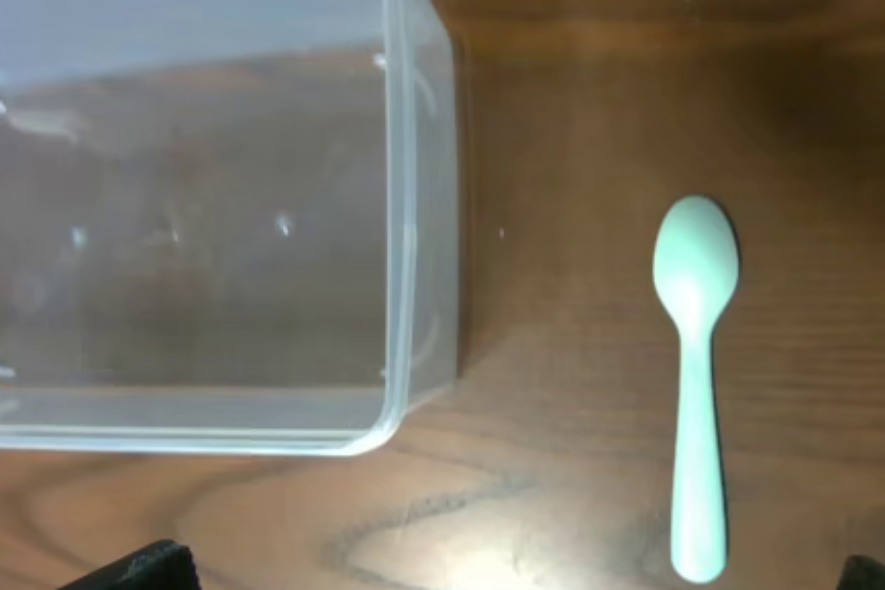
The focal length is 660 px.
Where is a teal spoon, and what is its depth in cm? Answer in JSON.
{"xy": [696, 260], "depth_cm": 26.4}
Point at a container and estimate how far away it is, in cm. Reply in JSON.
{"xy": [160, 162], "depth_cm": 32.7}
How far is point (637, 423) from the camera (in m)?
0.283
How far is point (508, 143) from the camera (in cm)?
29.0
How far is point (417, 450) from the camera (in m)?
0.305
